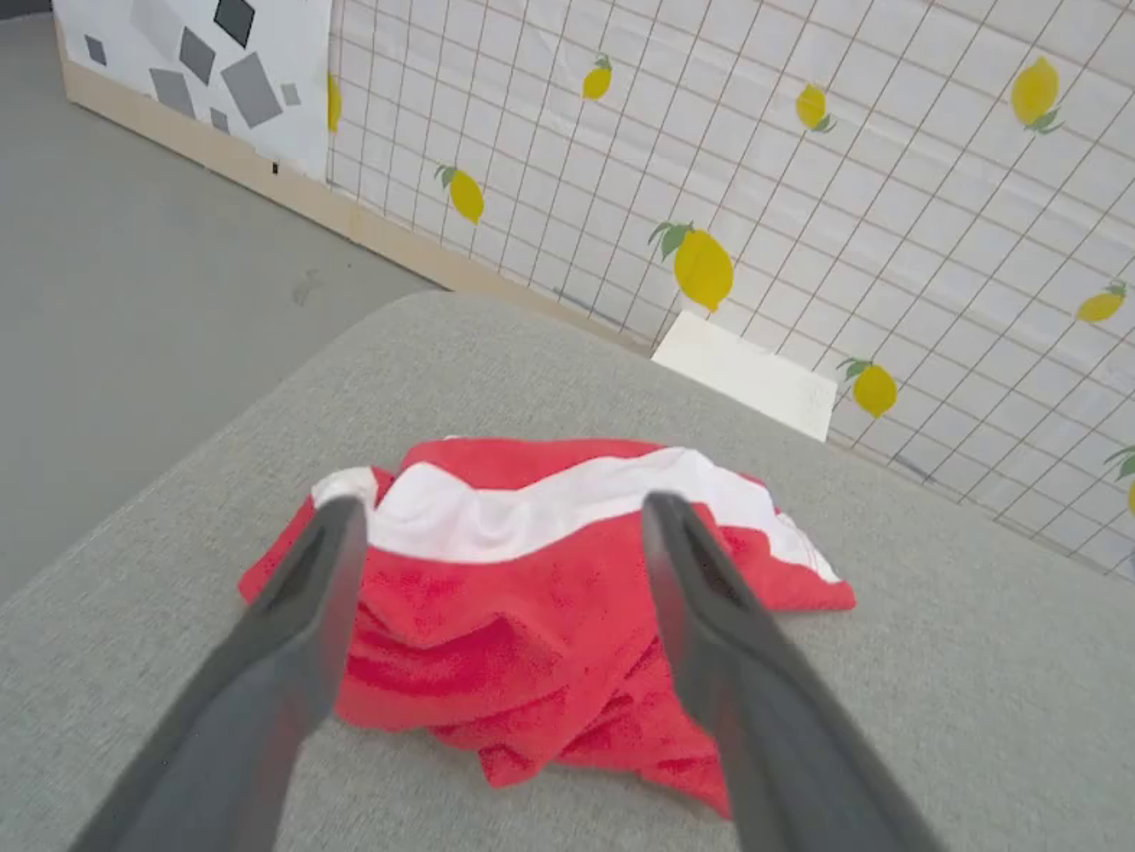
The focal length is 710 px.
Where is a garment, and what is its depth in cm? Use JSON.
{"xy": [504, 657], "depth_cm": 21.5}
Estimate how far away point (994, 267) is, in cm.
73.6
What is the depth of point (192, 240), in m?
1.07
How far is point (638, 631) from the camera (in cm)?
22.7
